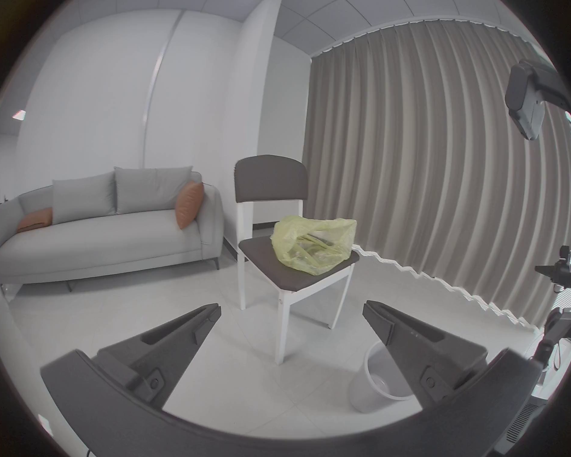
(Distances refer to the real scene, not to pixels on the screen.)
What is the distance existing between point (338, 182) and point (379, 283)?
129.8cm

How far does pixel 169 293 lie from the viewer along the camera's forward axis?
0.816 meters

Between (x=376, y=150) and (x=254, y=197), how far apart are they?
60.89 inches

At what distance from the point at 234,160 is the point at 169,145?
78.8 centimetres

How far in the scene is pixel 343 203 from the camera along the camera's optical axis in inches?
72.16

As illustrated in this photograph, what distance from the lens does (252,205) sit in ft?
3.959

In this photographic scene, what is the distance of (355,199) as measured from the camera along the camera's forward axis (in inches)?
66.95

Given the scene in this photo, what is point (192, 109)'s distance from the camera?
1204 millimetres

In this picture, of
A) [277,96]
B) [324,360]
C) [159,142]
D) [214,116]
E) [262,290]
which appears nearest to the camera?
[324,360]

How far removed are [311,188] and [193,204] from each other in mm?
1690

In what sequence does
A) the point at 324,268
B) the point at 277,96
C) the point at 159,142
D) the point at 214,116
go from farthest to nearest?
the point at 277,96 → the point at 214,116 → the point at 159,142 → the point at 324,268

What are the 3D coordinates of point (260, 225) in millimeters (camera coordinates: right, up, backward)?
(-344, 35, -2168)

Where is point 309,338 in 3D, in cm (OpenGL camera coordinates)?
(11.5, -53.3, -65.8)

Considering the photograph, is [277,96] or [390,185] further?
[277,96]

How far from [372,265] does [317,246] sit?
1127mm

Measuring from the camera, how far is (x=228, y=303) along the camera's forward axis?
839 mm

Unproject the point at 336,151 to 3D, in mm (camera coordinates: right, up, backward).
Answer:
(631, 962, -1780)

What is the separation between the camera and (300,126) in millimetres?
2075

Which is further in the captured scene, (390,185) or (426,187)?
(390,185)

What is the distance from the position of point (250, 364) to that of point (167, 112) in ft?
6.776

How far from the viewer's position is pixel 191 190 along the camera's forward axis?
2.732 ft

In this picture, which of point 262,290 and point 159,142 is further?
point 159,142

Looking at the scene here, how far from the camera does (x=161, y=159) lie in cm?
121.7
